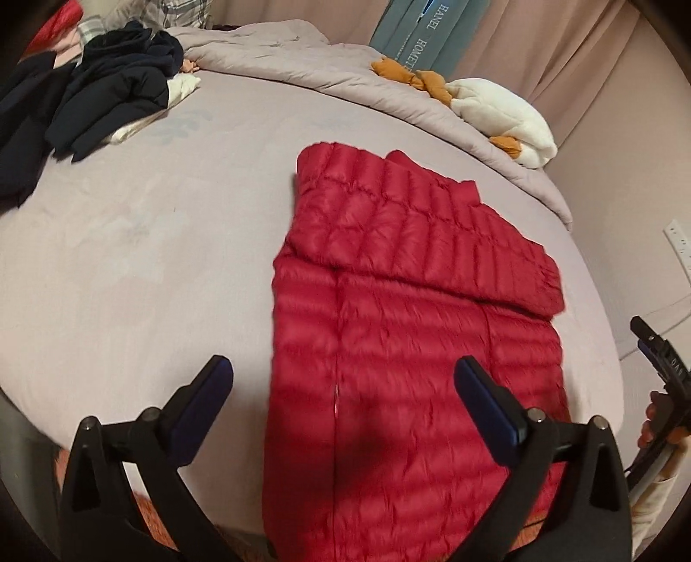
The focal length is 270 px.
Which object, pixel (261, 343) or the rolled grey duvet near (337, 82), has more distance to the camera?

The rolled grey duvet near (337, 82).

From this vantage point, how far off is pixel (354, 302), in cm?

22.5 centimetres.

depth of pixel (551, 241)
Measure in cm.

57.2 centimetres.

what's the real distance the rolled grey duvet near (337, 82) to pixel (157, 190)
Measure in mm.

552 millimetres.

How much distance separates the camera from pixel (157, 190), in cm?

24.2 centimetres.

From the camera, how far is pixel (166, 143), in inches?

11.4 inches.

